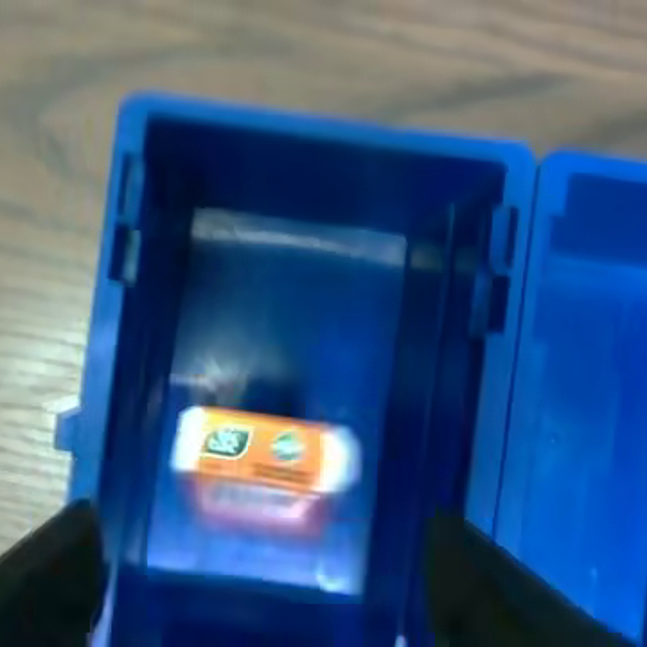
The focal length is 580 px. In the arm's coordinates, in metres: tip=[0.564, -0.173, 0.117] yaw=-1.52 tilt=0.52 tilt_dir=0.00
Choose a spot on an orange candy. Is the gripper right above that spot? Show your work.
Orange candy: at (266, 462)
Spot straight below the gripper: (246, 457)
Offset right in the image ≈ 0.007 m
Offset up in the image ≈ -0.002 m
Image right, in the arm's axes = (cos(yaw), sin(yaw)) = (cos(-1.52), sin(-1.52)) = (0.051, -0.999)
Image up, in the arm's axes = (-sin(yaw), cos(yaw)) = (0.999, 0.051)
Move = offset right · image right + offset up · image up = 0.007 · (0.051, -0.999) + (-0.002) · (0.999, 0.051) = (-0.002, -0.007) m
Target = tip + move = (0.564, -0.173) + (-0.002, -0.007) = (0.562, -0.180) m
Length of the move = √((-0.002)² + (-0.007)²) = 0.007 m
Lined up (within 0.02 m)? 0.007 < 0.02, so yes
